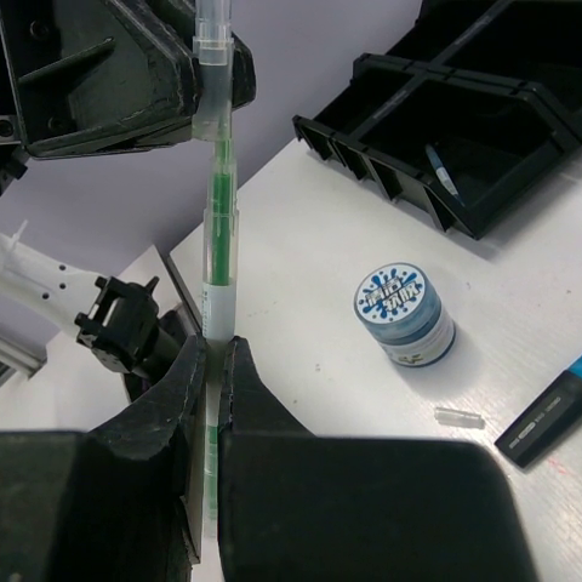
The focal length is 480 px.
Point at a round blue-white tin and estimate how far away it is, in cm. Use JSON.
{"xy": [398, 303], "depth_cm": 37.8}
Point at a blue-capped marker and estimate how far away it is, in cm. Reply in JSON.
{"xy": [581, 384], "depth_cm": 31.7}
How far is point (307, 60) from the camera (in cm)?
76.2
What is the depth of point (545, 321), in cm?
37.1
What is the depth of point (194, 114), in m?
0.115
